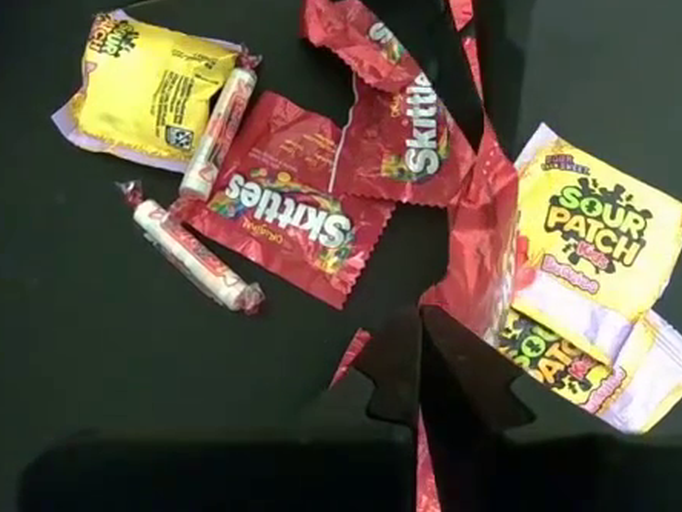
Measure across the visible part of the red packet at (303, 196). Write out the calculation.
True size ≈ 7.7 cm
Opposite edges: (228, 155), (377, 238)
Size in pixels = √((377 - 228)² + (238 - 155)²) = 171 px
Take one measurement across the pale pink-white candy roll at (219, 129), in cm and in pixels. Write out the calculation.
True size ≈ 6.4 cm
Opposite edges: (191, 197), (246, 68)
Size in pixels = √((246 - 191)² + (197 - 68)²) = 140 px
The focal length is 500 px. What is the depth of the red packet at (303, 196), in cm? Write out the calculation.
Depth = focal length × true size / size in pixels = 500 × 7.7 / 171 = 22.5 cm
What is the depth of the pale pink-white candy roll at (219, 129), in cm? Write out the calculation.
Depth = focal length × true size / size in pixels = 500 × 6.4 / 140 = 22.9 cm
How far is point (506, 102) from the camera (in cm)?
14.2
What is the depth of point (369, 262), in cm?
21.2
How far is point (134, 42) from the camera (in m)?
0.229
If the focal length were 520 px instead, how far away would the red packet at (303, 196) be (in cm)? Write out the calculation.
Depth = focal length × true size / size in pixels = 520 × 7.7 / 171 = 23.4 cm
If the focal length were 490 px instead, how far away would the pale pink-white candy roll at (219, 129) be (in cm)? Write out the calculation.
Depth = focal length × true size / size in pixels = 490 × 6.4 / 140 = 22.4 cm
